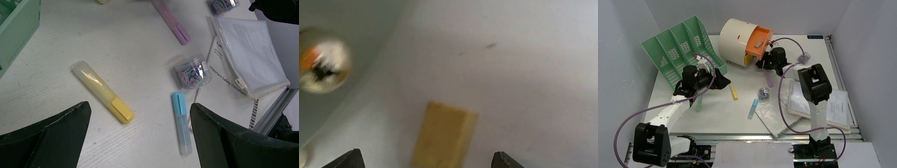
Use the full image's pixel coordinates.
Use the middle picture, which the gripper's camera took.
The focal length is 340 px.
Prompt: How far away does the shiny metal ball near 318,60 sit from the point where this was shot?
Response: 11.8 cm

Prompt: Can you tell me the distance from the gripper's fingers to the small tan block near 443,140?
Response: 1.2 cm

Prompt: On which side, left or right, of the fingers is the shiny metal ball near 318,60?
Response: Left

